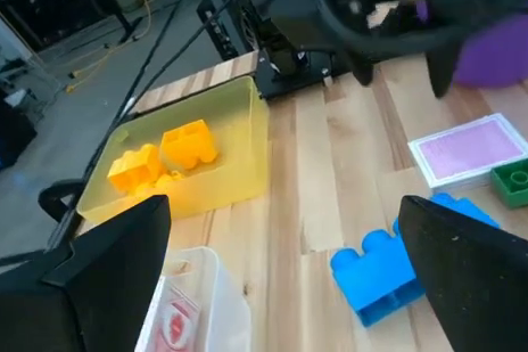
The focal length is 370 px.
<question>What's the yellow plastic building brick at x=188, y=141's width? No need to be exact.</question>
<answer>Best guess: 7 centimetres.</answer>
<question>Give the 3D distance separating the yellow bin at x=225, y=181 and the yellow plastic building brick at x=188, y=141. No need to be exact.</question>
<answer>I'd say 11 centimetres.</answer>
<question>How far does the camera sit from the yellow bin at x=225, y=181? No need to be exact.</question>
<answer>Depth: 43 centimetres.</answer>
